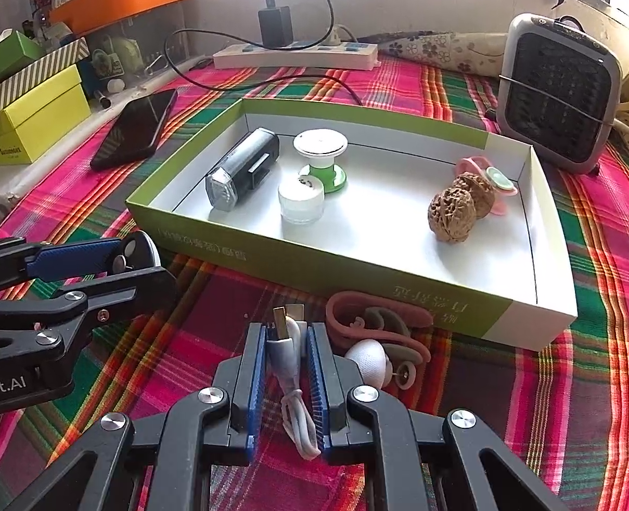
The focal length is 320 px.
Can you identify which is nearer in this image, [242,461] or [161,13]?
[242,461]

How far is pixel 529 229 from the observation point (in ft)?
0.596

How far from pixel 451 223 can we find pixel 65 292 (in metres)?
0.184

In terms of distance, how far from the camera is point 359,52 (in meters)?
0.377

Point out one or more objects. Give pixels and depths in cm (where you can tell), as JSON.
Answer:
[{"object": "grey fan heater", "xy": [556, 91]}, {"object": "white USB cable", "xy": [288, 362]}, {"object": "pink strap", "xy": [374, 315], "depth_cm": 13.9}]

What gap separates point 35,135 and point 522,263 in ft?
1.860

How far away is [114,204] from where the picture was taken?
0.223 metres

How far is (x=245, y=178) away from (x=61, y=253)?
0.121 m

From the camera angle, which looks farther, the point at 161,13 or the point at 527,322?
the point at 161,13

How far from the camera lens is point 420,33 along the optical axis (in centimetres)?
40.9

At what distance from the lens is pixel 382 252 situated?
0.176m

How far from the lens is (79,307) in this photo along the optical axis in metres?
0.085

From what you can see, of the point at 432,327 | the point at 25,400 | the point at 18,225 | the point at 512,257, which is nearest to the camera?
the point at 25,400

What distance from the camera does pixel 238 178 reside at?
192 mm

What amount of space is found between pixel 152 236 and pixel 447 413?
0.189m

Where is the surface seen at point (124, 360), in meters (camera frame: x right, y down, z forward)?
(-0.097, 0.055, 0.138)

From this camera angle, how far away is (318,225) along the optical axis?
7.56 inches

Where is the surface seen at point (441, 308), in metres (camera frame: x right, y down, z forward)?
(0.056, 0.023, 0.132)
